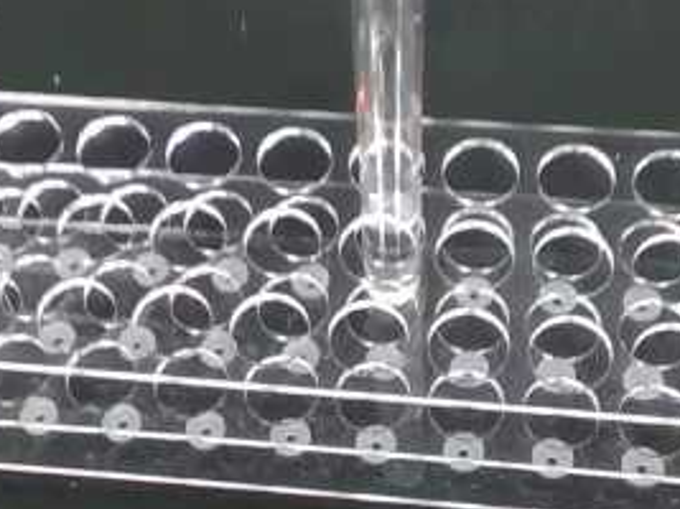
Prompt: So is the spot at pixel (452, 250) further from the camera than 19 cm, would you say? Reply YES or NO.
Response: YES.

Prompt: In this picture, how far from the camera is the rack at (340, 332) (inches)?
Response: 17.6 in.

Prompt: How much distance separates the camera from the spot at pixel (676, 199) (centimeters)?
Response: 44.3 cm.

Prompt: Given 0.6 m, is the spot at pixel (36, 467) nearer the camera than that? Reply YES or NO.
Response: YES.

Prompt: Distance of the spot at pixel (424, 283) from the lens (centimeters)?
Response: 45.3 cm.

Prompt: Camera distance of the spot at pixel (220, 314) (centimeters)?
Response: 45.2 cm.

